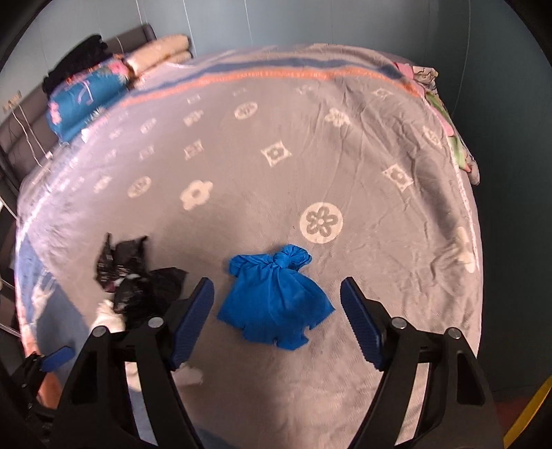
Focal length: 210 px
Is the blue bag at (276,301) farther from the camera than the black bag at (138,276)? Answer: no
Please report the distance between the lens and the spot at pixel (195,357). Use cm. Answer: 14 centimeters
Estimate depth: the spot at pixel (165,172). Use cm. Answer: 30 centimeters
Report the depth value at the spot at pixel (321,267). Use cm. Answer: 18 centimeters
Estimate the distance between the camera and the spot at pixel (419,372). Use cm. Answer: 11 centimeters
